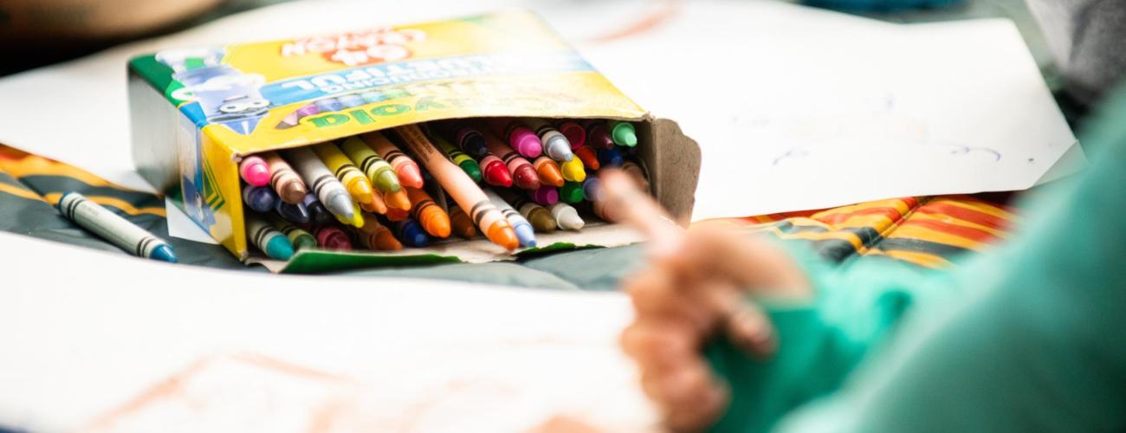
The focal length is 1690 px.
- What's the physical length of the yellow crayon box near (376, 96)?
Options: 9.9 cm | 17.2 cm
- 17.2 cm
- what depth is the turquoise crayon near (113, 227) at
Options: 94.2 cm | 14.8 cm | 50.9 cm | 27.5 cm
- 50.9 cm
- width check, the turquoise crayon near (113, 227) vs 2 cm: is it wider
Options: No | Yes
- No
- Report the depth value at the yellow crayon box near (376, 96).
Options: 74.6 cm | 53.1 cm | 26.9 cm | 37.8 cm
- 53.1 cm
